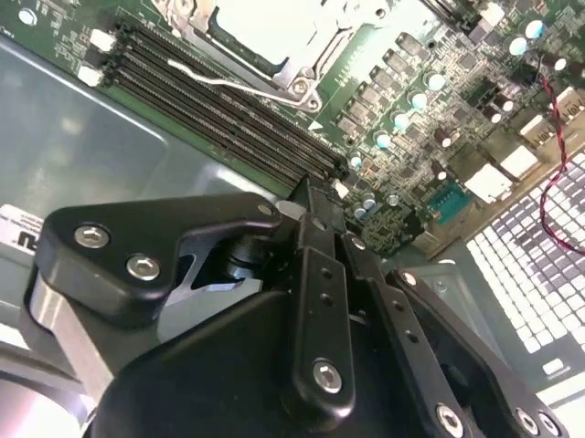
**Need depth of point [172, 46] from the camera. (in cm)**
19.0cm

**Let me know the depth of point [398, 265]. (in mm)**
256mm

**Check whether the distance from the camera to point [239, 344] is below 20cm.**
yep

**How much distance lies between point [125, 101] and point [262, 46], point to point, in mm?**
87mm

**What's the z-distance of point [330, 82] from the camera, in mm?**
201mm

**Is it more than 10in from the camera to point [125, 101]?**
nope

